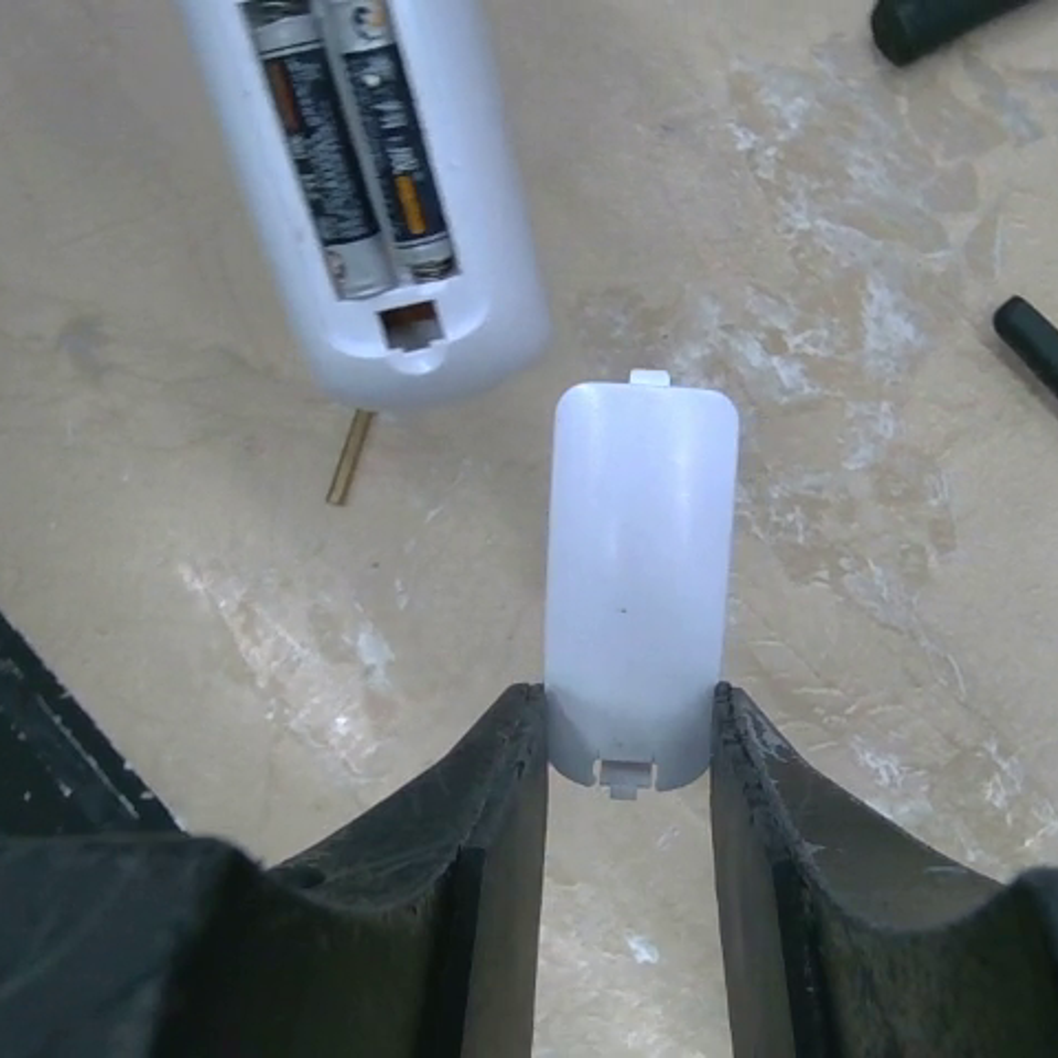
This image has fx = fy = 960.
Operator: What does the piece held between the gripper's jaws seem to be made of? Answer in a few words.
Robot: Smooth white plastic
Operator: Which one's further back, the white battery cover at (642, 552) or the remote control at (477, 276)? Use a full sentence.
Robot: Of the white battery cover at (642, 552) and the remote control at (477, 276), the more remote from the camera is the remote control.
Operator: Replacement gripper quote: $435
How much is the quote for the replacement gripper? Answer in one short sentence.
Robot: The replacement gripper is quoted at $435.
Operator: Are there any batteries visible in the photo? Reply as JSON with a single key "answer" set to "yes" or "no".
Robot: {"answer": "yes"}
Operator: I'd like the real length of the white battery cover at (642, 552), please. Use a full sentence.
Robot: The actual length of the white battery cover at (642, 552) is close to 64 millimetres.
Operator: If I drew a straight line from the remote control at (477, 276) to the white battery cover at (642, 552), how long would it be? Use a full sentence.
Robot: Taking depth into account, the remote control at (477, 276) and the white battery cover at (642, 552) are 58 millimetres apart.
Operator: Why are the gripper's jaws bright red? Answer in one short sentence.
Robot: The gripper's jaws aren't bright red; they are dark grey or black.
